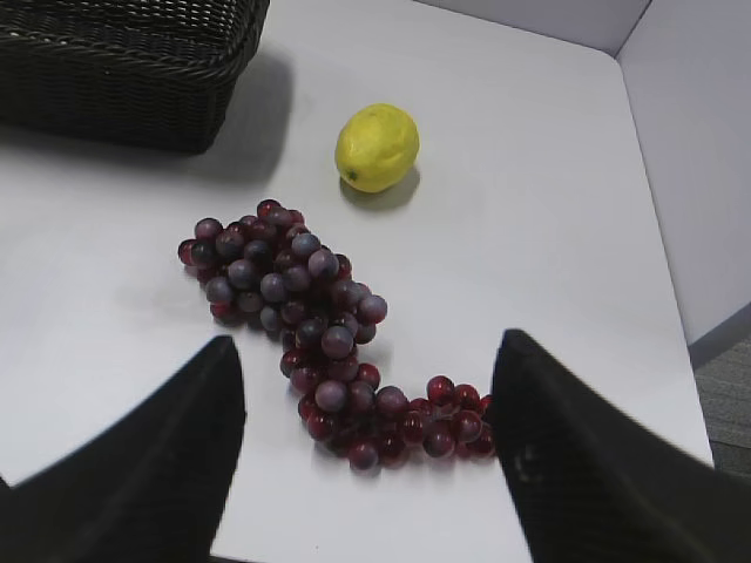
**What distance is the lemon from the robot's fingertips? A rough figure will do.**
Roughly 30 cm

